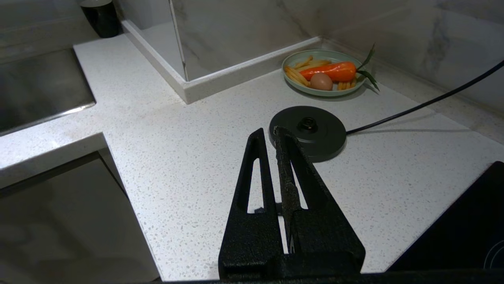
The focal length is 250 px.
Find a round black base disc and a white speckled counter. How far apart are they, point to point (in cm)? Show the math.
Round black base disc: pixel (307, 132), depth ≈ 45.4 cm
White speckled counter: pixel (177, 138), depth ≈ 48.0 cm
Offset in the image plane ≈ 24.0 cm
Depth offset = 48.0 - 45.4 = 2.6 cm
Total distance = √(offset in the image plane² + depth offset²) = √(24.0² + 2.6²) = 24.1 cm
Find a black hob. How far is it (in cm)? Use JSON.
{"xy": [464, 228], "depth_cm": 34.1}
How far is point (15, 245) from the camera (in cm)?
54.9
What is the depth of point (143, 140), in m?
0.48
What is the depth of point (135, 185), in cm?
40.4
